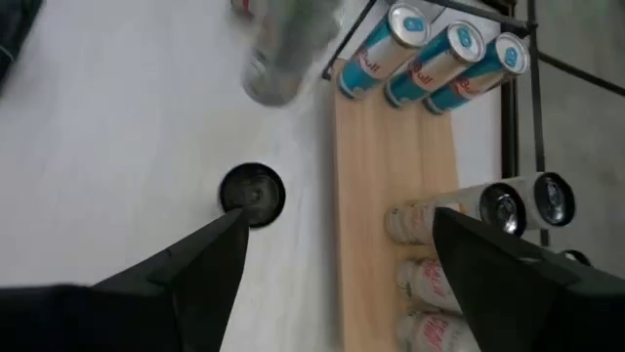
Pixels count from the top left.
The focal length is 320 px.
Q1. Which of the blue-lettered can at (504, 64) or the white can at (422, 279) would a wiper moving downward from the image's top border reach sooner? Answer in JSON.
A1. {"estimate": "the blue-lettered can"}

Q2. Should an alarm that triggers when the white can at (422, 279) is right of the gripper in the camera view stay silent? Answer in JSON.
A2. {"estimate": "no"}

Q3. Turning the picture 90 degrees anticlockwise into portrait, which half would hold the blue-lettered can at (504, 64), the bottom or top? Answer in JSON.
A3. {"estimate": "top"}

